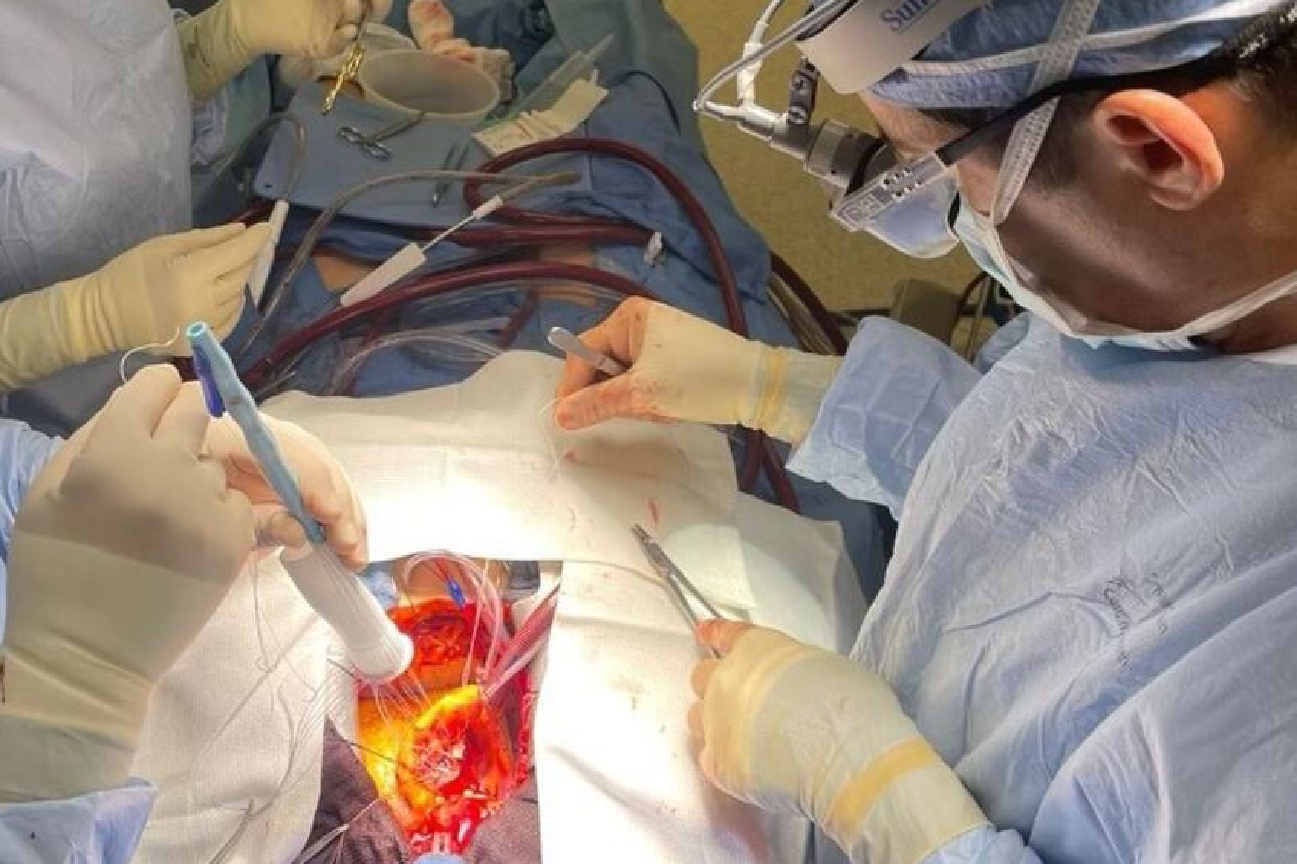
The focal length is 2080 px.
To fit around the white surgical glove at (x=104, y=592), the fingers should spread 0.113 m.
